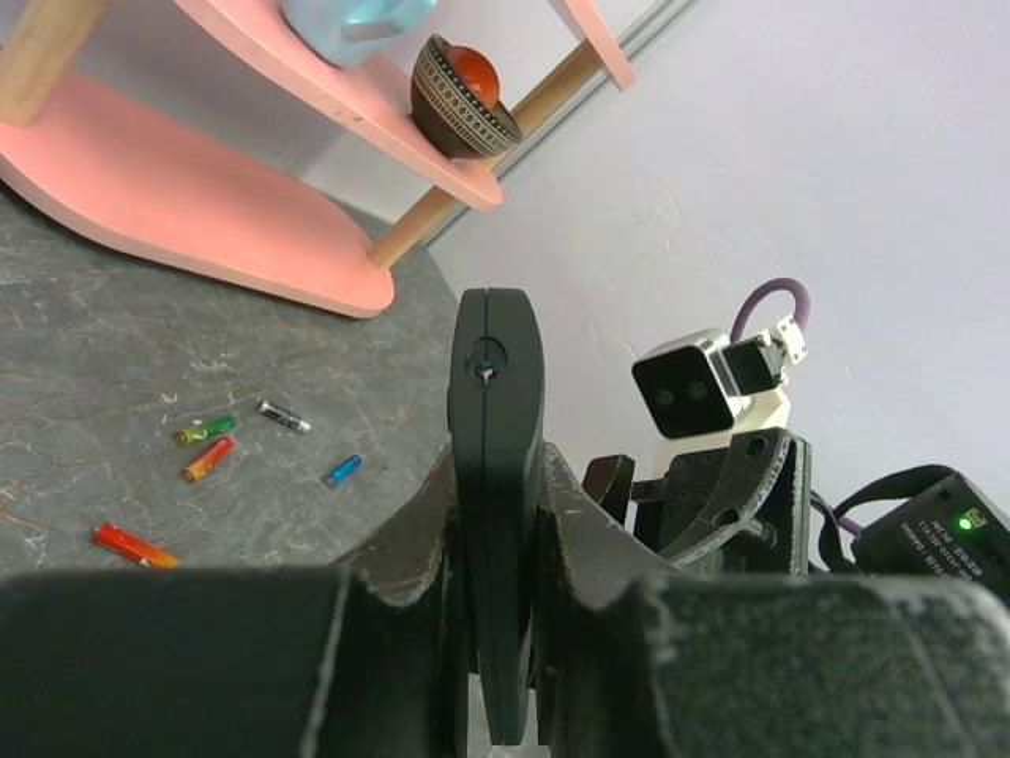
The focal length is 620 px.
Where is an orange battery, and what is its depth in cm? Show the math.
Position in the image: (205, 461)
Edges: (185, 479), (231, 440)
Size in the image = √((231 - 185)² + (479 - 440)²) = 60 px
Physical size ≈ 4.0 cm
Depth = focal length × physical size / size in the image = 620 × 4.0 / 60 = 41.3 cm
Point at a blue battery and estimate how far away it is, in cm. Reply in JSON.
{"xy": [352, 465], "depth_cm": 49.9}
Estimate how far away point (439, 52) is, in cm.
49.1
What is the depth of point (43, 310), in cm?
37.3
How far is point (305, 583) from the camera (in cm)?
3.8
